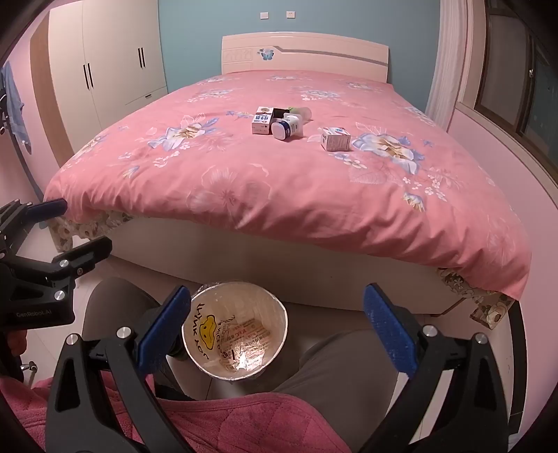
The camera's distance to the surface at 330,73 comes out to 68.0 in.
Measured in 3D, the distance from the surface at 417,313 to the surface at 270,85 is 58.1 in.
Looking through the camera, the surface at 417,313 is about 27.1 in away.
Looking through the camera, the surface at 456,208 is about 12.6 in away.
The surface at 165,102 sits 39.1 in from the camera.
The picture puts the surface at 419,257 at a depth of 13.0 in.
